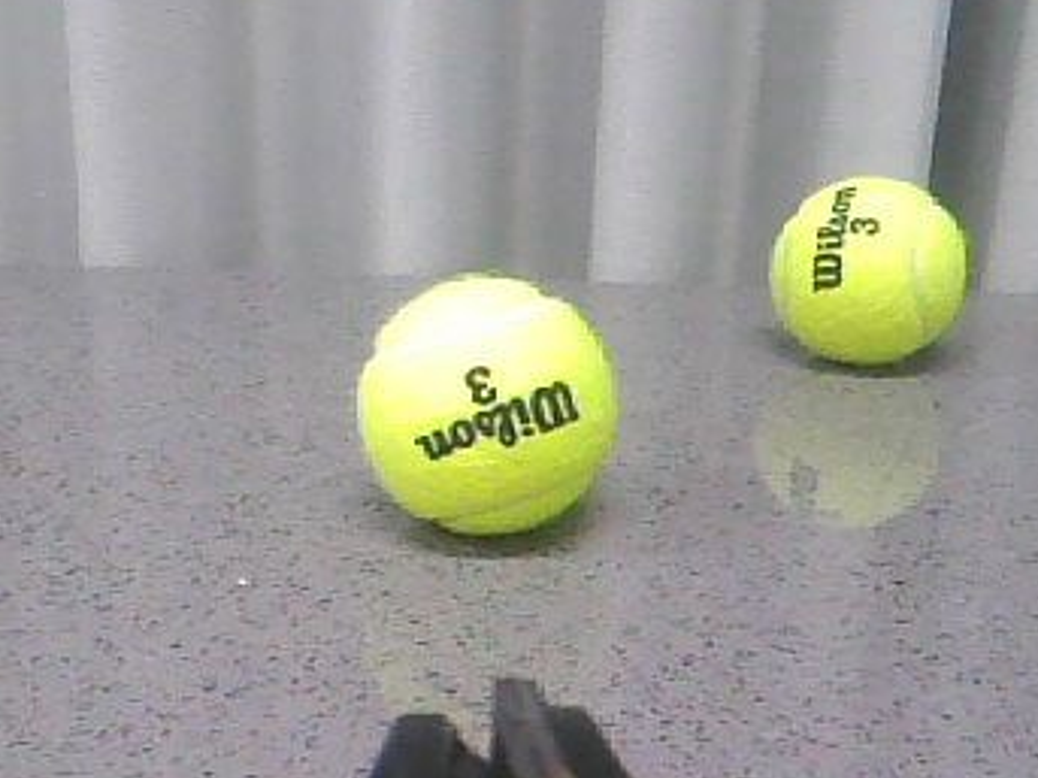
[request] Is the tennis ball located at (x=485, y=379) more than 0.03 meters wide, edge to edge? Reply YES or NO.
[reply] YES
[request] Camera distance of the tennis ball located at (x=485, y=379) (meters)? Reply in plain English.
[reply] The distance from the camera to the tennis ball located at (x=485, y=379) is 0.364 meters.
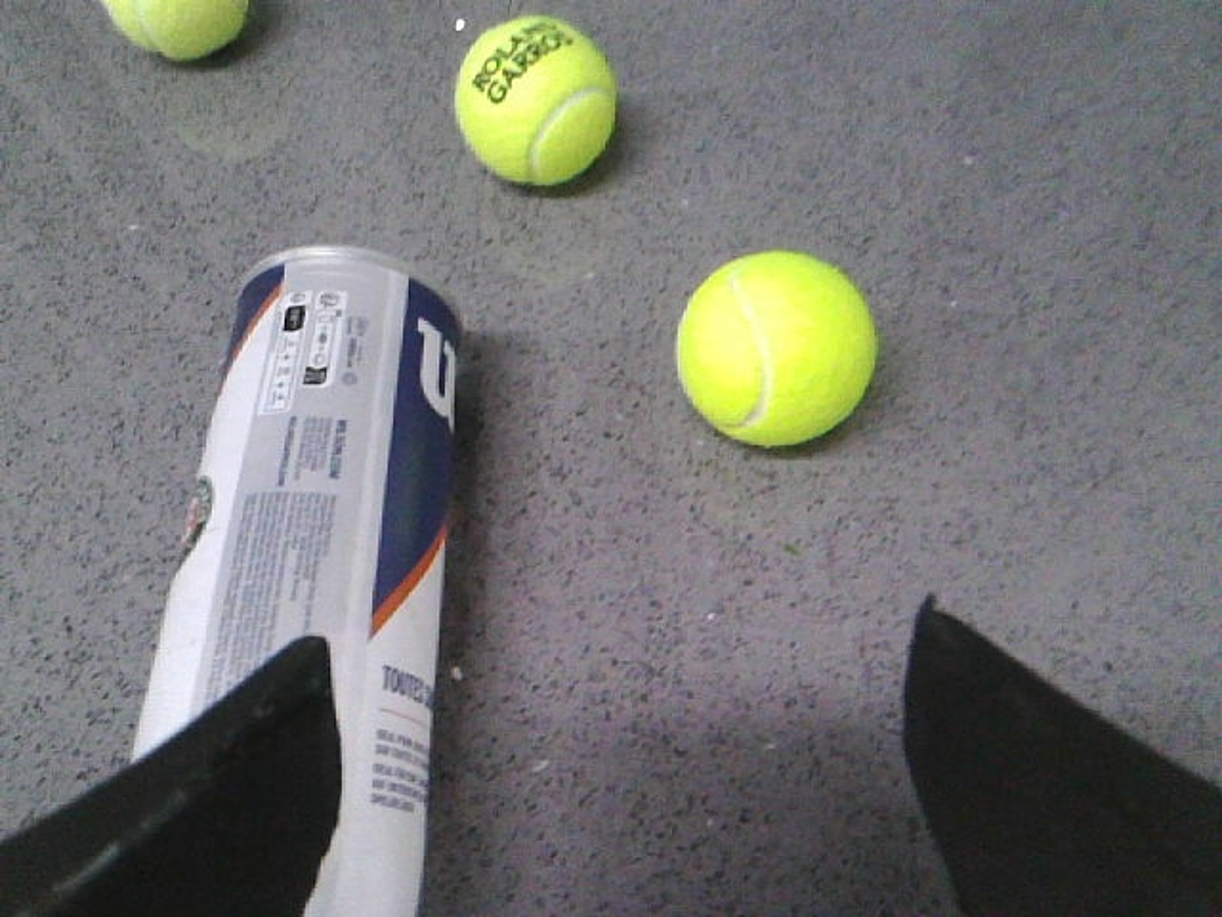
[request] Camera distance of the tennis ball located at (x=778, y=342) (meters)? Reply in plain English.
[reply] The distance from the camera to the tennis ball located at (x=778, y=342) is 0.293 meters.
